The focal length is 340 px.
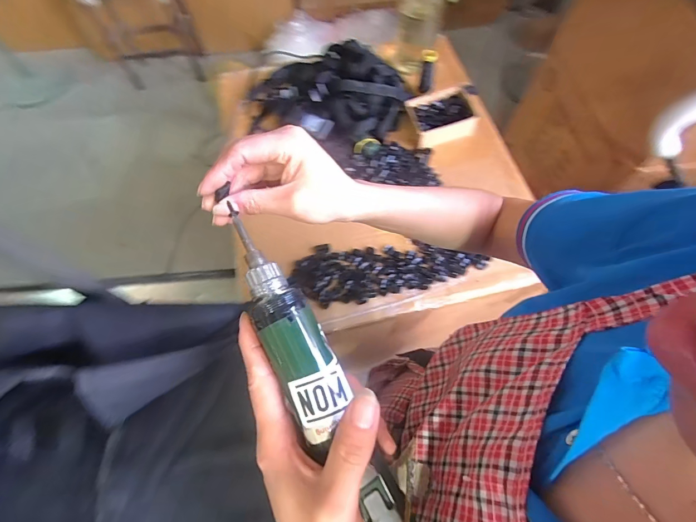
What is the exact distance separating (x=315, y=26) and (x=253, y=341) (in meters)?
2.091

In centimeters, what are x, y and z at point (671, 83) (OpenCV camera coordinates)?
(87.6, -48.2, 92.4)

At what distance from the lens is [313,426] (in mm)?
211

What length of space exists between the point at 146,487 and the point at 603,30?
4.679ft

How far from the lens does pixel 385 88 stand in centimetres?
71.8

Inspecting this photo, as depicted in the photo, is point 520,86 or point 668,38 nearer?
point 668,38

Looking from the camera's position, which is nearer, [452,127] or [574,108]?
[452,127]

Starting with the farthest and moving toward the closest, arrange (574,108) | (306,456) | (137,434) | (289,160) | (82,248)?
(82,248) > (574,108) > (137,434) > (289,160) > (306,456)

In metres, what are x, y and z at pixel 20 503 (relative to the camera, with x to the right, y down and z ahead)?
(-0.274, 0.203, 0.286)

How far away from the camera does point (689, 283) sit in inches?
7.92

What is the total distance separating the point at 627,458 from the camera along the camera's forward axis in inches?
6.46

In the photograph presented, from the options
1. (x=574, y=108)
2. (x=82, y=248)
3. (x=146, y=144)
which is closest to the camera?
(x=574, y=108)

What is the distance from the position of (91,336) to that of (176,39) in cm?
208.1

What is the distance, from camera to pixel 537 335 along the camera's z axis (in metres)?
0.249

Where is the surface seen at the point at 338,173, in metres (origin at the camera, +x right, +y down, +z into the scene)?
(-0.008, -0.074, 0.287)

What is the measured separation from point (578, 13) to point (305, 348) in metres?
1.334

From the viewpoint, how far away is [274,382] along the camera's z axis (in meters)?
0.221

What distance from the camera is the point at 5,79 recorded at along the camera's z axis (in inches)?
73.75

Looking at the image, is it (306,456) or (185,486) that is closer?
(306,456)

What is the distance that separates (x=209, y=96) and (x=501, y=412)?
7.007 feet

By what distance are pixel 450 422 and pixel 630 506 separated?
125 mm

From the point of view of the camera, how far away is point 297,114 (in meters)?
0.745

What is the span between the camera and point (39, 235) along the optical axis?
1435mm
